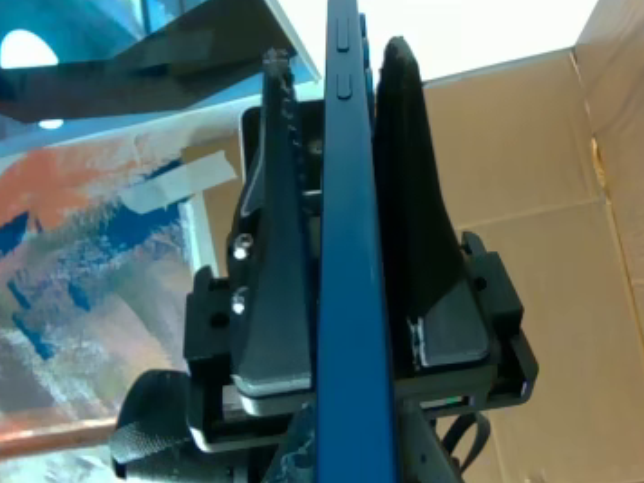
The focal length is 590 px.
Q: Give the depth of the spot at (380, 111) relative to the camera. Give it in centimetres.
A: 12.9 cm
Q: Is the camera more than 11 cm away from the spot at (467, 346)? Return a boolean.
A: true
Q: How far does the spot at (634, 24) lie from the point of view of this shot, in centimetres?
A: 59.2 cm
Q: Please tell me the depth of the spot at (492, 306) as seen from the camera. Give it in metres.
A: 0.171 m
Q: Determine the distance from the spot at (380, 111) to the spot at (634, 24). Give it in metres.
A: 0.591 m
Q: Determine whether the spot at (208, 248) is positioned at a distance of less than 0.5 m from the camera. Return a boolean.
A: false
